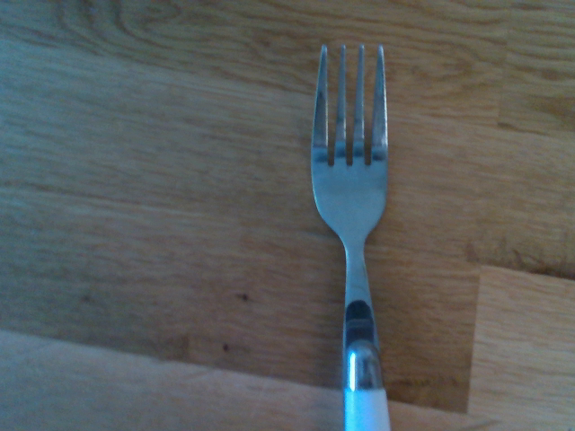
Prompt: Under 4 in from the camera, the point at (357, 137)? Return a boolean.
Response: False

Prompt: Find the depth of the point at (97, 150). Use inches. Roughly is fine. Number only.
Response: 8

Prompt: distance camera the point at (444, 258)
Use inches. Roughly is fine. Number only.
Response: 8

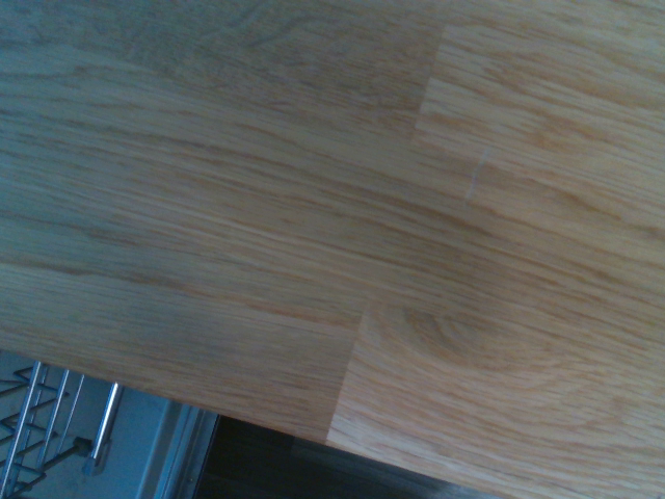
Prompt: Under 20 in from the camera, the point at (382, 225)? Return a boolean.
Response: True

Prompt: Find the depth of the point at (519, 253). Use inches. Roughly is fine. Number only.
Response: 9

Prompt: distance camera the point at (437, 435)
Use inches. Roughly is fine. Number only.
Response: 9

